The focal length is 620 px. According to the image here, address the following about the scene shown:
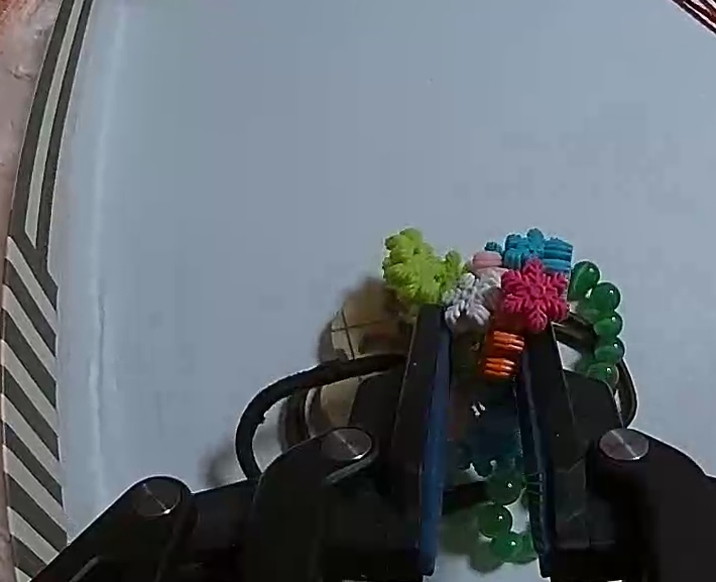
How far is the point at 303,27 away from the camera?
0.191 m

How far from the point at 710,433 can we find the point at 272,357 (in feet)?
0.363

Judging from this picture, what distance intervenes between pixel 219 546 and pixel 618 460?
0.170ft

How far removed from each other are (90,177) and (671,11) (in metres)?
0.206

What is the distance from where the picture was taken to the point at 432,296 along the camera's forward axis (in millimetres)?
137

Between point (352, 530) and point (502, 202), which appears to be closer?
point (352, 530)

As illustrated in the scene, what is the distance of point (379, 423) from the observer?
9.3 centimetres

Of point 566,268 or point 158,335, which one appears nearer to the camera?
point 566,268

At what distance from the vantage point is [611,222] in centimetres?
15.9

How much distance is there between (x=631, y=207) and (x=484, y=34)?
0.075 meters

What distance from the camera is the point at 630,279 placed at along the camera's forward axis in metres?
0.153

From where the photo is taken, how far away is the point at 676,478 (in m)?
0.069

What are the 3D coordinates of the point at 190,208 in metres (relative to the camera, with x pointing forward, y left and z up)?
(0.168, 0.047, 0.021)

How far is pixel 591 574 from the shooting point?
0.068 m

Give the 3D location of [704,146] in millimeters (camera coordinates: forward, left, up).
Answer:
(167, -107, 43)

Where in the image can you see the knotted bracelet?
(522, 288)

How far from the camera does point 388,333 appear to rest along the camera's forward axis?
146 millimetres

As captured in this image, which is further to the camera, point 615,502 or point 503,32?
point 503,32
